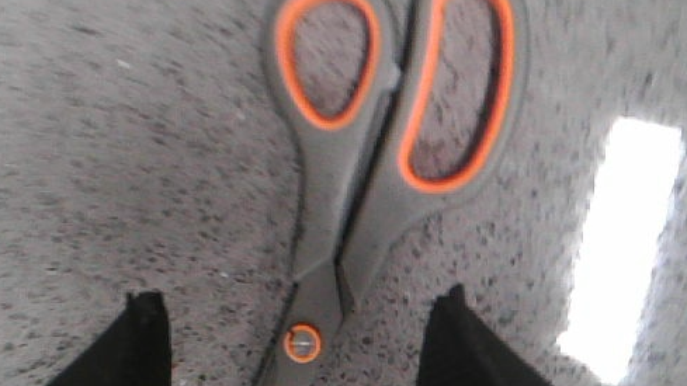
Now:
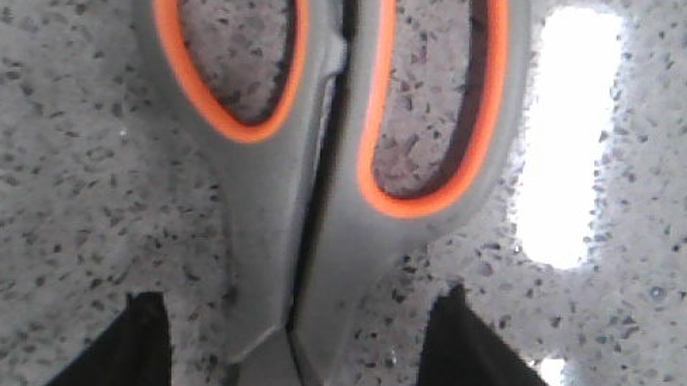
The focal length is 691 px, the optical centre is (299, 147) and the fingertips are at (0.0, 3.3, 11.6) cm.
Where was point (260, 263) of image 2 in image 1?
[323, 211]
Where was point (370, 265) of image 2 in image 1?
[399, 222]
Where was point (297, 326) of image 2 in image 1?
[342, 261]
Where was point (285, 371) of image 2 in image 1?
[330, 292]
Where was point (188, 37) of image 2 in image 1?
[294, 59]
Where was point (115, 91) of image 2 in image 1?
[239, 89]
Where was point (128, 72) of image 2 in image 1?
[250, 78]
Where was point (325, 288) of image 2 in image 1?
[365, 235]
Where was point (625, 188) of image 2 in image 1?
[588, 193]
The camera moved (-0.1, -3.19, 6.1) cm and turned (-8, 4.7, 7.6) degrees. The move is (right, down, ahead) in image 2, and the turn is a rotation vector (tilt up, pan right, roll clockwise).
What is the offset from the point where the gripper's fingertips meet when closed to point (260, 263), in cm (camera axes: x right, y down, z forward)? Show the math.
Match in image 1: (323, 211)
Lens distortion: small
With the camera's turn undone = (323, 211) rotated by (8, -4.7, -7.6) degrees = (268, 115)
Parallax in y = 115 - 263 = -148 px
Pixels from centre = 115 - 147 = -32 px
Depth = (focal length · move down - pixels from centre · move ahead) / parallax = (691 · (-3.19) - (-32) · 6.1) / (-148) = (-2204.29 - (-195.2)) / (-148) = -2009.09 / (-148) = 13.6 cm
Right of the camera = (x - centre x) · depth / focal length = (260 - 299) · 13.6 / 691 = -0.8 cm
Down from the camera = (y - centre y) · depth / focal length = (263 - 147) · 13.6 / 691 = 2.3 cm
Offset = (right, down, depth) - fingertips = (-0.8, 2.3, 13.6) - (0.0, 3.3, 11.6) = (-0.8, -1.0, 2.0) cm
Is that point where the fingertips would close? no
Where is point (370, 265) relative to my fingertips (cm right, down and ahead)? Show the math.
Match in image 1: (399, 222)
Lens distortion: small
With the camera's turn undone = (399, 222) rotated by (8, -4.7, -7.6) degrees = (344, 115)
Parallax in y = 115 - 265 = -150 px
Pixels from centre = 115 - 147 = -32 px
Depth = (focal length · move down - pixels from centre · move ahead) / parallax = (691 · (-3.19) - (-32) · 6.1) / (-150) = (-2204.29 - (-195.2)) / (-150) = -2009.09 / (-150) = 13.4 cm
Right of the camera = (x - centre x) · depth / focal length = (370 - 299) · 13.4 / 691 = 1.4 cm
Down from the camera = (y - centre y) · depth / focal length = (265 - 147) · 13.4 / 691 = 2.3 cm
Offset = (right, down, depth) - fingertips = (1.4, 2.3, 13.4) - (0.0, 3.3, 11.6) = (1.4, -1.0, 1.8) cm
Is that point where the fingertips would close? no
